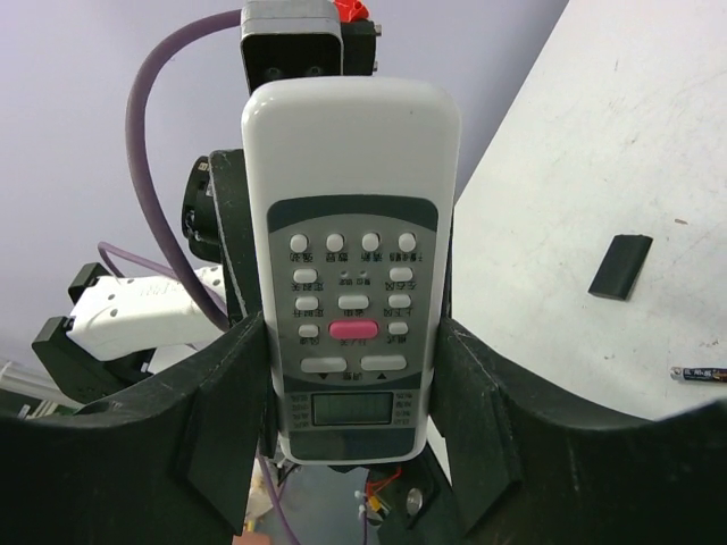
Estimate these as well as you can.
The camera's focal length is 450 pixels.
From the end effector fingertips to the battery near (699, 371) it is twenty-nine centimetres.
